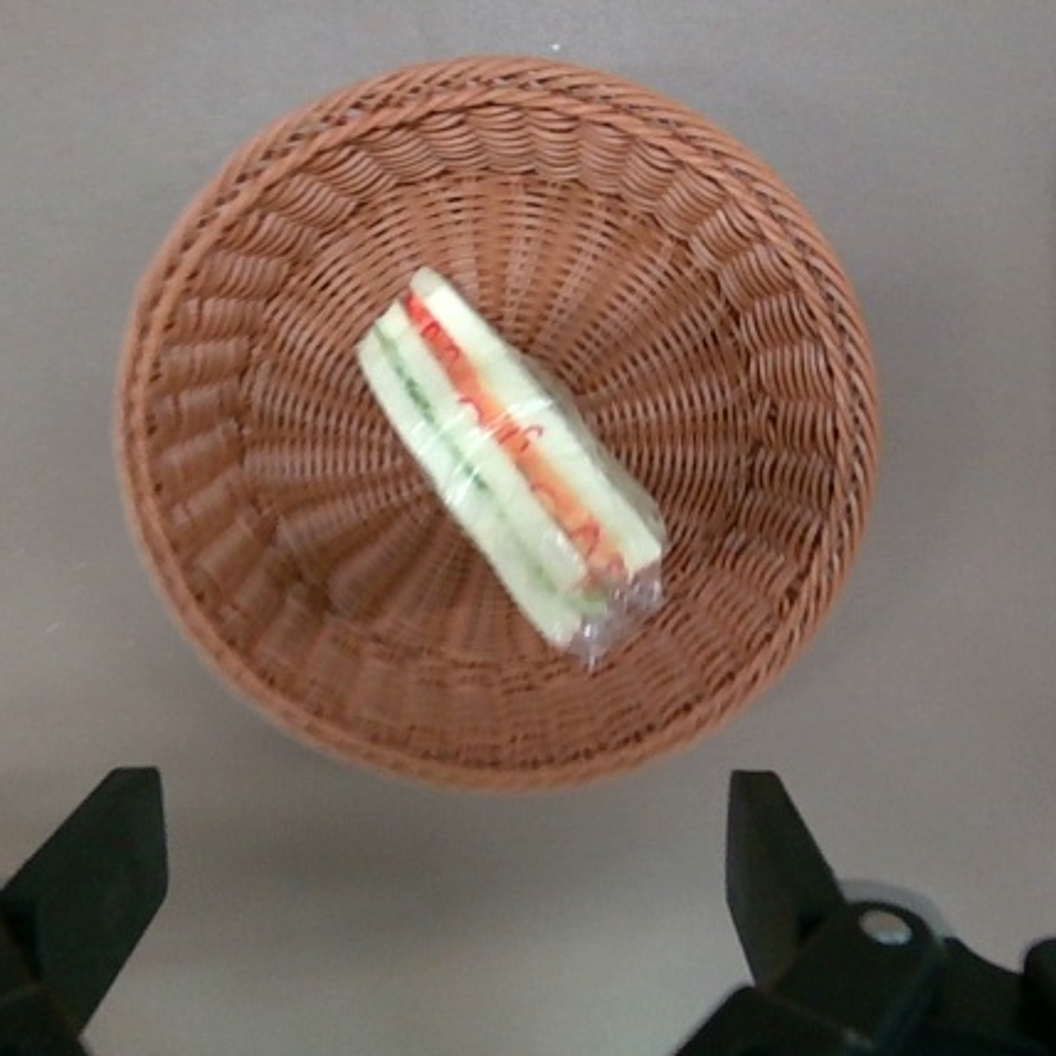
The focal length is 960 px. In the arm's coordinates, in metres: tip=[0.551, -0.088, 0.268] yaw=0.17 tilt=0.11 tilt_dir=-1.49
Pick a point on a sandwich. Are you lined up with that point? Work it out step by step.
Sandwich: at (509, 465)
Spot straight below the gripper: (490, 499)
Gap right in the image: about 0.007 m
Gap up in the image: about 0.010 m
Image right, in the arm's axes = (cos(yaw), sin(yaw)) = (cos(0.17), sin(0.17)) = (0.986, 0.169)
Image up, in the arm's axes = (-sin(yaw), cos(yaw)) = (-0.169, 0.986)
Move = gap right * image right + gap up * image up = 0.007 * (0.986, 0.169) + 0.010 * (-0.169, 0.986) = (0.005, 0.011) m
Target = tip + move = (0.551, -0.088) + (0.005, 0.011) = (0.556, -0.077) m
Distance to move = sqrt(0.005^2 + 0.011^2) = 0.012 m
Lined up (within 0.02 m)? 0.012 < 0.02, so yes
